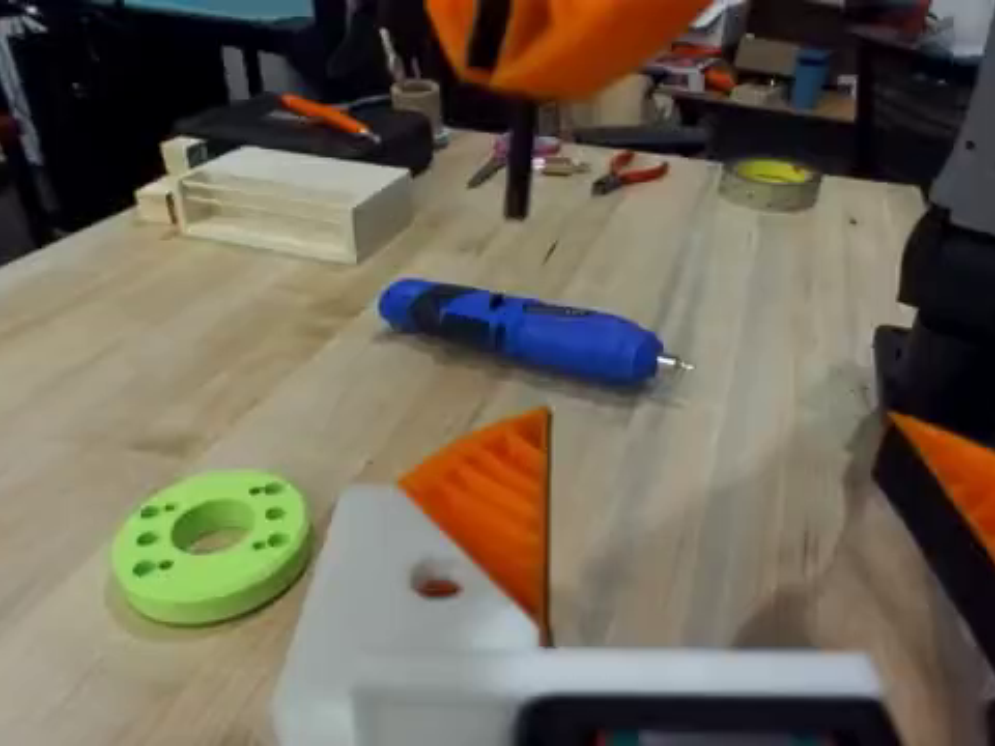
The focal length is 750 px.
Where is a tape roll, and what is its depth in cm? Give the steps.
Location: (768, 183)
Edges: (725, 178), (817, 191)
Size in the image = √((817 − 725)² + (191 − 178)²) = 93 px
Actual size ≈ 9.8 cm
Depth = focal length × actual size / size in the image = 750 × 9.8 / 93 = 79.0 cm
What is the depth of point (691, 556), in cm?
38.2
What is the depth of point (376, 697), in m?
0.116
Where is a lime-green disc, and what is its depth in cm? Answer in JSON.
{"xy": [195, 581], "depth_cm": 33.3}
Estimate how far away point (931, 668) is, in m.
0.331
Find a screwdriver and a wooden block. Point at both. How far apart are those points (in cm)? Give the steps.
Screwdriver: pixel (583, 342), depth ≈ 48.6 cm
Wooden block: pixel (320, 208), depth ≈ 64.5 cm
Offset across the image ≈ 24.7 cm
Depth offset = 64.5 − 48.6 = 15.9 cm
Total distance = √(offset across the image² + depth offset²) = √(24.7² + 15.9²) = 29.4 cm
